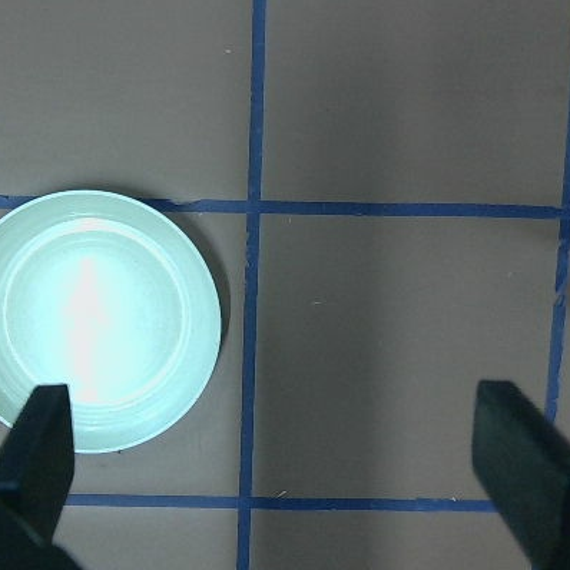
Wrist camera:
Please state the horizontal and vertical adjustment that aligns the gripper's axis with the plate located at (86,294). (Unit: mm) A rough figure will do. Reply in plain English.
You'd move 124 millimeters to the left and 79 millimeters down.
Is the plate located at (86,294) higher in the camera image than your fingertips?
Yes.
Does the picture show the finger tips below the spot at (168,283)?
Yes.
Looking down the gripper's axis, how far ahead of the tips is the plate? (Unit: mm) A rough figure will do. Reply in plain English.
343 millimeters along the approach axis.
